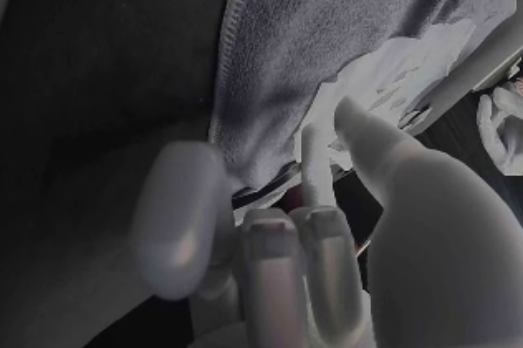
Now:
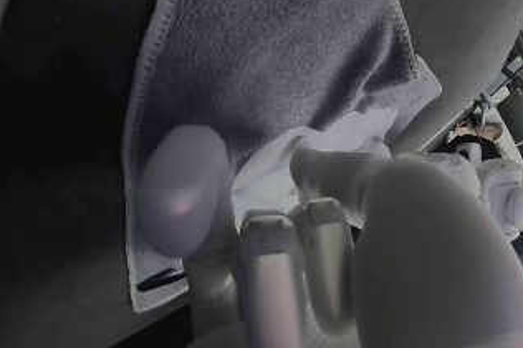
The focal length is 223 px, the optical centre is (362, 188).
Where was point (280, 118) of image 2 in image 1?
[382, 6]
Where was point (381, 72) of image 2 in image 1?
out of view
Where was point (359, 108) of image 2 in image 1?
[449, 10]
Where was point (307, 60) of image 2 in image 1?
out of view
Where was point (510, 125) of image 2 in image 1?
out of view
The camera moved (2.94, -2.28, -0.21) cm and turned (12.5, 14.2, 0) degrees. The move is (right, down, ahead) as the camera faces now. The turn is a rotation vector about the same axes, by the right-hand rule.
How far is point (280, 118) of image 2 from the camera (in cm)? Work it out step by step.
Same point in image 1: (382, 6)
Lens distortion: too large to triangulate
Depth by eye ≈ 12.0 cm
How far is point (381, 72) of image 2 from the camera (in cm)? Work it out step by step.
Same point in image 1: out of view, so can't triangulate
Depth by eye ≈ 13.2 cm
